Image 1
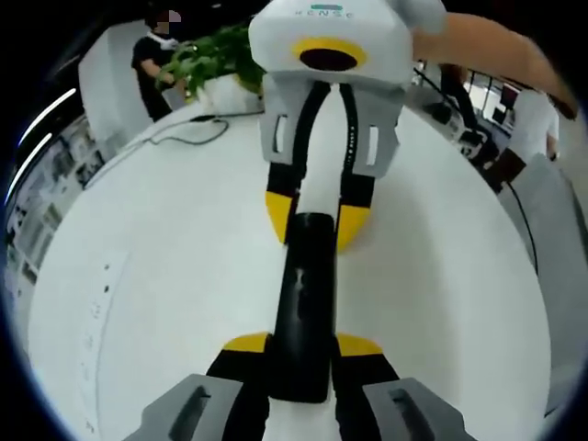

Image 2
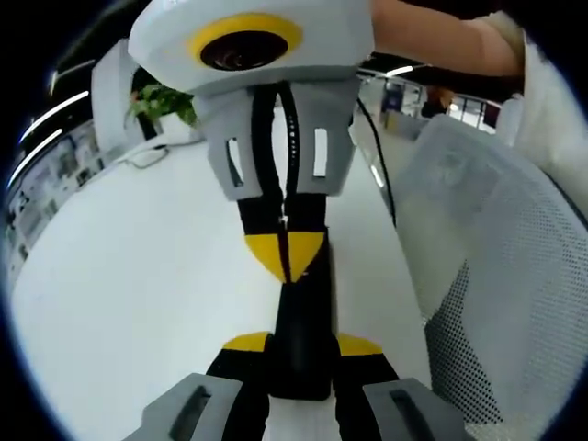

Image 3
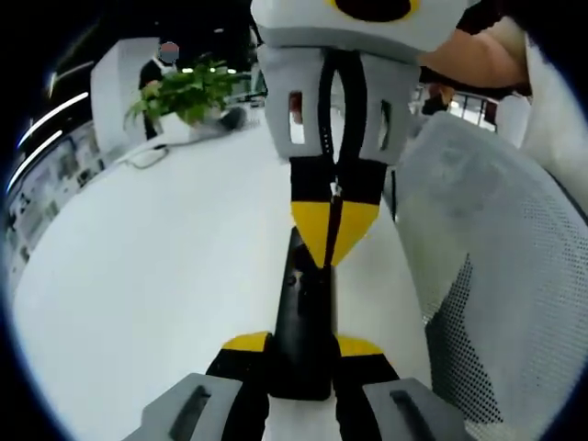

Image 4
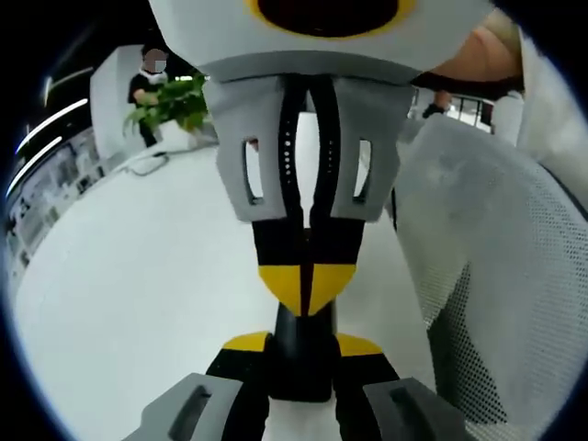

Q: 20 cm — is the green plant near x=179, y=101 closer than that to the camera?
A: No
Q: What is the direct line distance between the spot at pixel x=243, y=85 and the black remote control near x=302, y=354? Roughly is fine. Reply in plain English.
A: Measured point to point, the spot at pixel x=243, y=85 and the black remote control near x=302, y=354 are 13 cm apart.
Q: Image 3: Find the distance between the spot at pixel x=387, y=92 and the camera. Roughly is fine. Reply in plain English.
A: The range from the camera to the spot at pixel x=387, y=92 is 7 cm.
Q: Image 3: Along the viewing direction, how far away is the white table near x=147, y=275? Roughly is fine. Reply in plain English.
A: The white table near x=147, y=275 lies at roughly 17 cm from the camera.
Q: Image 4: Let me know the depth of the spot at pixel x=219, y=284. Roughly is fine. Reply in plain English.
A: The spot at pixel x=219, y=284 appears at a camera distance of 17 cm.
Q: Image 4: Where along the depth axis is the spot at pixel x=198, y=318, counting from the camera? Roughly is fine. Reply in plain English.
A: From where the picture was taken, the spot at pixel x=198, y=318 is about 14 cm away.
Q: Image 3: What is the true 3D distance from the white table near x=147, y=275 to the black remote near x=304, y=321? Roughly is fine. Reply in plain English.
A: The distance from the white table near x=147, y=275 to the black remote near x=304, y=321 is 19 cm.
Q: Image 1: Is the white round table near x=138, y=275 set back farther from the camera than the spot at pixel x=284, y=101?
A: Yes
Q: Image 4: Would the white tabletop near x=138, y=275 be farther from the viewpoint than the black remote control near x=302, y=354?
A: Yes
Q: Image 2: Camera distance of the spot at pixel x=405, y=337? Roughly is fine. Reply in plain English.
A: The spot at pixel x=405, y=337 is at a depth of 13 cm.
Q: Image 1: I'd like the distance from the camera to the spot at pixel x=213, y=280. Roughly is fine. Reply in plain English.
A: Measured from the camera, the spot at pixel x=213, y=280 is 15 cm away.
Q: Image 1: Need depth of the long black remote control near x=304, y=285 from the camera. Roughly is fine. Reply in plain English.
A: The distance between the lens and the long black remote control near x=304, y=285 is 13 cm.
